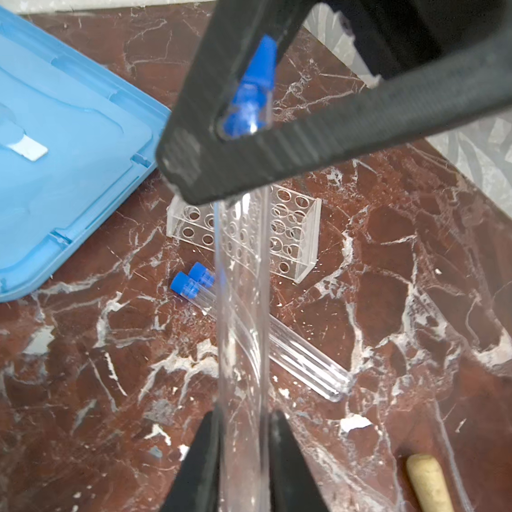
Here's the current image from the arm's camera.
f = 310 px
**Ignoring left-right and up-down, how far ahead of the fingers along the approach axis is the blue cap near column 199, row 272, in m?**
0.164

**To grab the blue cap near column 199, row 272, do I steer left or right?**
left

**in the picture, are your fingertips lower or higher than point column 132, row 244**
lower

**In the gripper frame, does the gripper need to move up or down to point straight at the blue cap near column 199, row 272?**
down

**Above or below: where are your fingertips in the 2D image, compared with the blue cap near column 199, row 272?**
below

